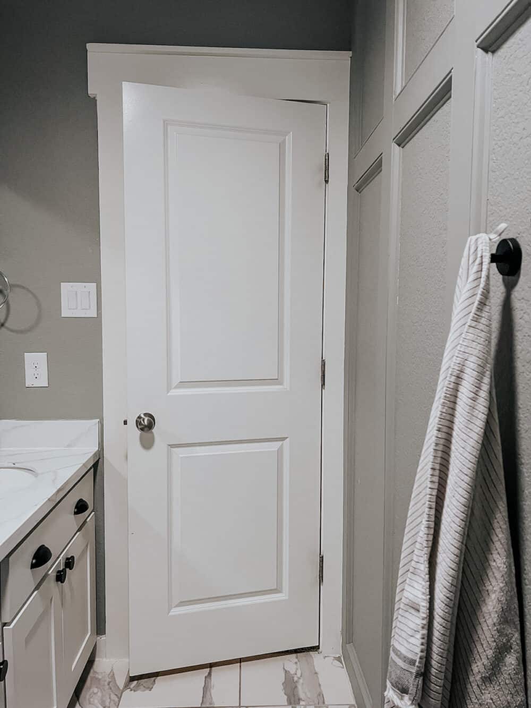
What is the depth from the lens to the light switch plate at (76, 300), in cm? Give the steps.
Edges: (60, 300), (97, 300)
Actual size parallel to the image plane ≈ 12.5 cm
Apparent size = 97 − 60 = 37 px
Focal length ≈ 510 px
Distance from the camera = focal length × actual size ÷ apparent size = 510 × 12.5 ÷ 37 = 172.3 cm
